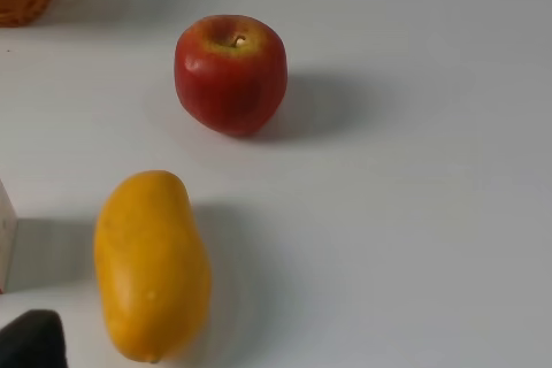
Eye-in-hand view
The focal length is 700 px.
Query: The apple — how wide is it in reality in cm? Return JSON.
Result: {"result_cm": 7.5}
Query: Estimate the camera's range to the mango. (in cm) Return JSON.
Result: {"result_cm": 35.5}
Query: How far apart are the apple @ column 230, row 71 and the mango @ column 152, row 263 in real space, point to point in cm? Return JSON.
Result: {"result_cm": 14.6}
